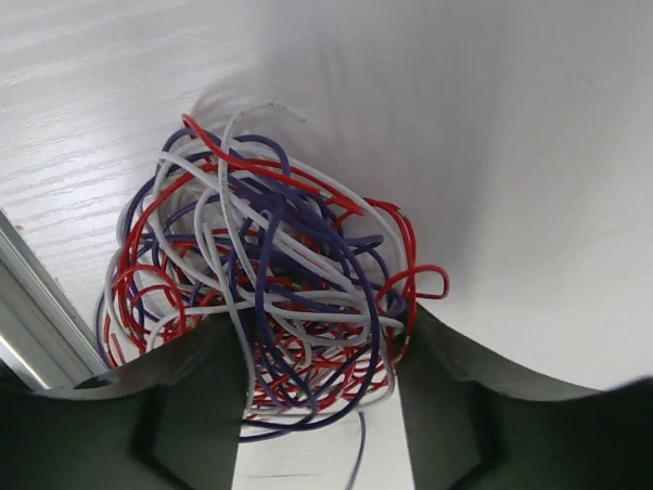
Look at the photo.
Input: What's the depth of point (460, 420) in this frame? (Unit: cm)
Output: 7.2
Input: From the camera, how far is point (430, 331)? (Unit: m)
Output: 0.103
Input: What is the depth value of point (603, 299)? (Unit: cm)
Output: 15.1
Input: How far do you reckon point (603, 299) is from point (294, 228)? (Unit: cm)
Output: 11.6
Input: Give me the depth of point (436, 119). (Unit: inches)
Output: 4.9
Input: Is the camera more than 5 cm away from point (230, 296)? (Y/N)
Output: Y
